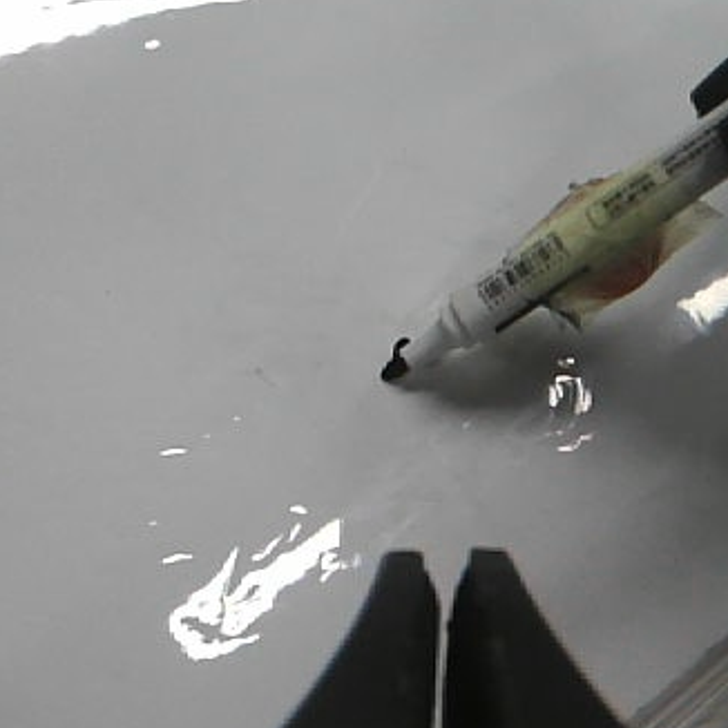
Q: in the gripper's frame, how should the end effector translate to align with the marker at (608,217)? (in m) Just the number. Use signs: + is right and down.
0.041, -0.003
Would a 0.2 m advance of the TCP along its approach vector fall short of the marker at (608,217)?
No.
